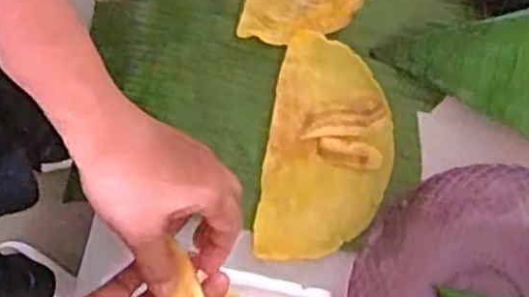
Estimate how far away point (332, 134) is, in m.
0.529
